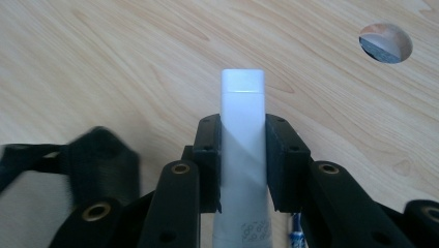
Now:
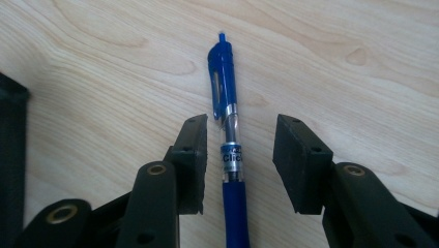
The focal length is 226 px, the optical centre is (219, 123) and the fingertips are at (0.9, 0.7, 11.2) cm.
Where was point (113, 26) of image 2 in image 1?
[204, 106]
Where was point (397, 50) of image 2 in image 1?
[437, 166]
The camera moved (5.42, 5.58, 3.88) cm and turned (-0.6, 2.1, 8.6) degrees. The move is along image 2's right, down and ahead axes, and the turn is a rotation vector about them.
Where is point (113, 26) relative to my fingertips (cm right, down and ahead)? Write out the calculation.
In image 1: (204, 106)
Lens distortion: small
Corrected for the turn = (204, 106) rotated by (0.6, -2.1, -8.6) degrees = (193, 107)
Disparity in y = 107 − 26 = 81 px
Pixels from centre = 107 − 123 = -16 px
Depth = (focal length × move down − pixels from centre × move ahead) ÷ disparity = (226 × 5.58 − (-16) × 3.88) ÷ 81 = (1261.08 − (-62.08)) ÷ 81 = 1323.16 ÷ 81 = 16.3 cm
Right of the camera = (x − centre x) × depth ÷ focal length = (113 − 219) × 16.3 ÷ 226 = -7.6 cm
Down from the camera = (y − centre y) × depth ÷ focal length = (26 − 123) × 16.3 ÷ 226 = -7.0 cm
Offset = (right, down, depth) − fingertips = (-7.6, -7.0, 16.3) − (0.9, 0.7, 11.2) = (-8.5, -7.7, 5.1) cm
Between the fingers? no
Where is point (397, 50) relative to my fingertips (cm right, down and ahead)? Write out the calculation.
In image 1: (437, 166)
Lens distortion: small
Corrected for the turn = (437, 166) rotated by (0.6, -2.1, -8.6) degrees = (425, 131)
Disparity in y = 131 − 50 = 81 px
Pixels from centre = 131 − 123 = 8 px
Depth = (focal length × move down − pixels from centre × move ahead) ÷ disparity = (226 × 5.58 − 8 × 3.88) ÷ 81 = (1261.08 − 31.04) ÷ 81 = 1230.04 ÷ 81 = 15.2 cm
Right of the camera ≈ 12.1 cm
Down from the camera ≈ -5.0 cm
Offset = (right, down, depth) − fingertips = (12.1, -5.0, 15.2) − (0.9, 0.7, 11.2) = (11.2, -5.7, 4.0) cm
Between the fingers? no
